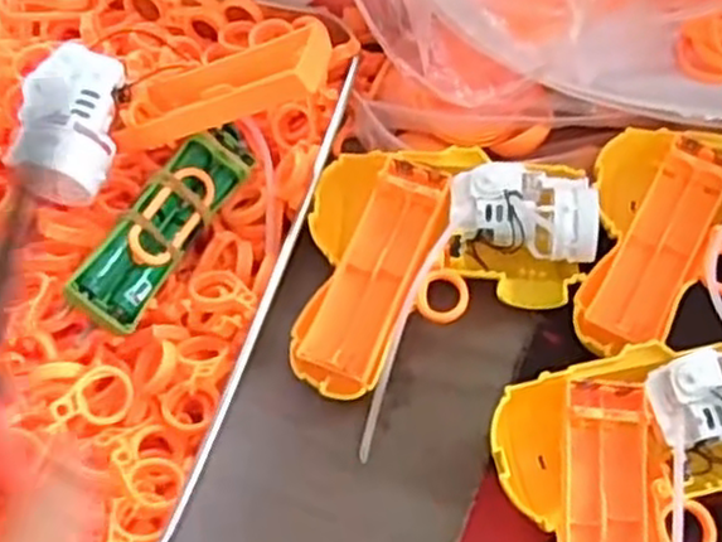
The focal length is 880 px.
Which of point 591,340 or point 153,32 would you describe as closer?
point 591,340

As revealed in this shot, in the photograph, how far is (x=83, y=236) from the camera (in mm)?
398

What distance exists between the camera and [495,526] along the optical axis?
367 mm

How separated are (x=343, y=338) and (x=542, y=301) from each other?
0.094 metres

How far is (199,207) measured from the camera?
0.403 m

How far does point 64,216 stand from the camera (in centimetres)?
40.5

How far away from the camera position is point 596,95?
440mm

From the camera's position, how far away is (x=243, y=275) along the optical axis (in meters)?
0.404

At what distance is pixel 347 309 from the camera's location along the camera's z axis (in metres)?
0.405

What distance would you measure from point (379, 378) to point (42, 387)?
142 mm

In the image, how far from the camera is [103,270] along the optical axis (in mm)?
373

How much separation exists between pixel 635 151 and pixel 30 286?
0.293 metres

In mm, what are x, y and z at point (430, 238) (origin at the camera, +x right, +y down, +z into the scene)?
(33, -15, 412)

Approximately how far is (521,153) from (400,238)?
90 mm

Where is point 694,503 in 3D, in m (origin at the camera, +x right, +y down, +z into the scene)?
(0.133, 0.093, 0.344)

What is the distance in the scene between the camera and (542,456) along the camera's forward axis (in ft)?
1.246

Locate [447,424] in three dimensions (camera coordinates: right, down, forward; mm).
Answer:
(39, 69, 393)

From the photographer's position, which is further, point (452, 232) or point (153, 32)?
point (153, 32)

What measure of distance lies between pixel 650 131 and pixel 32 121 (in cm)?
29.2

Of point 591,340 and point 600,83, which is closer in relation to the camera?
point 591,340

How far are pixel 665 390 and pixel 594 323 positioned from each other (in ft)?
0.163
